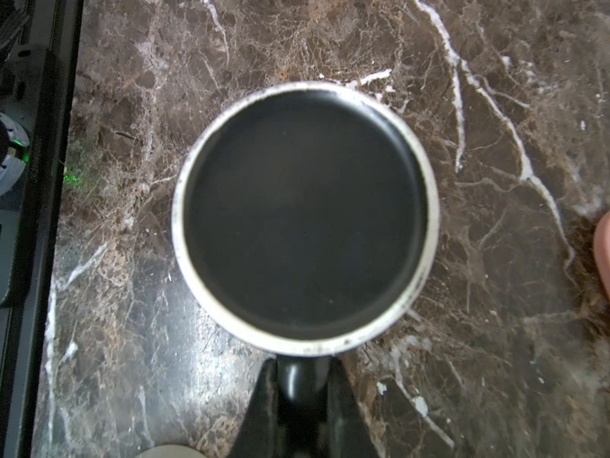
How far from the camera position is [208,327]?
16.1 cm

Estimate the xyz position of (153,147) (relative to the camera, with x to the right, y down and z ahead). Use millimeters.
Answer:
(-115, -58, 193)

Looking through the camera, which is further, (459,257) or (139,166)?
(139,166)

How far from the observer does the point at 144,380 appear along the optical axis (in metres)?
0.16

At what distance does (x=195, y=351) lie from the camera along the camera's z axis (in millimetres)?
158

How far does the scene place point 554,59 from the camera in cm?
19.7

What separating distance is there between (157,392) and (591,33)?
1.300ft

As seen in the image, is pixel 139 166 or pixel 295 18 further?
pixel 295 18

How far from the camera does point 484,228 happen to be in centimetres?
16.8

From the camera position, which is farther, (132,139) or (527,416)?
(132,139)

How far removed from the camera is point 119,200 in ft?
0.61

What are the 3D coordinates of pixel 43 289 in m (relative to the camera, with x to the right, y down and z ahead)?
(-0.176, 0.038, 0.171)

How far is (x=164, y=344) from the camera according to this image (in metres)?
0.16

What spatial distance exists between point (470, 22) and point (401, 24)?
5.5 centimetres

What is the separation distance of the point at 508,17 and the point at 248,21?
215 millimetres

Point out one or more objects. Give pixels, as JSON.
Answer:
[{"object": "pale ring", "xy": [304, 214]}]

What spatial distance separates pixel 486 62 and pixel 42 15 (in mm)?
383

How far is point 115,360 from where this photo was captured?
15.9 cm
